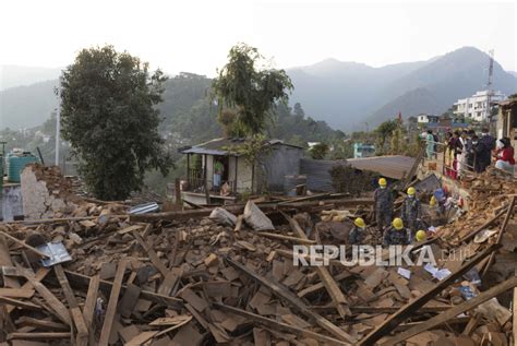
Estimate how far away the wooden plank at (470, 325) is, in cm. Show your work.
Endpoints: (478, 313), (465, 335)
Physical size ≈ 31.7 cm
Size in pixels = sqrt((478 - 465)^2 + (335 - 313)^2) = 26 px
Focal length ≈ 420 px
Distance from the camera = focal length * physical size / size in pixels = 420 * 31.7 / 26 = 512.1 cm
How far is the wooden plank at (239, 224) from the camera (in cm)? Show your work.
Endpoints: (241, 214), (237, 232)
Physical size ≈ 34.2 cm
Size in pixels = sqrt((241 - 237)^2 + (232 - 214)^2) = 18 px
Distance from the camera = focal length * physical size / size in pixels = 420 * 34.2 / 18 = 798.0 cm
